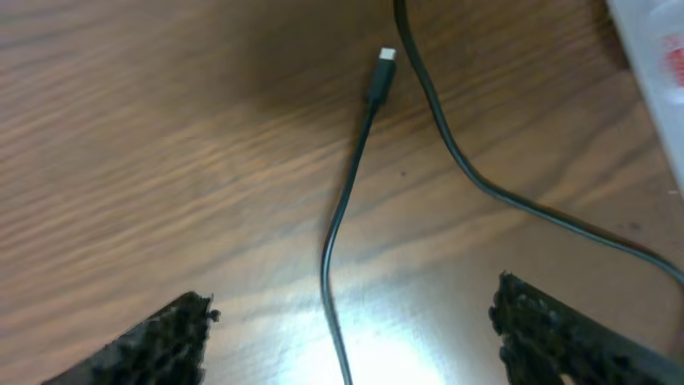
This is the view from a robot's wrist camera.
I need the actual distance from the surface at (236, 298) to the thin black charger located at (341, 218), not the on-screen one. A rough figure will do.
3 inches.

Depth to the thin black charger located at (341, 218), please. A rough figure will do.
8 inches.

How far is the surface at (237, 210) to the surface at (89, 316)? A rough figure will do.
4 inches.

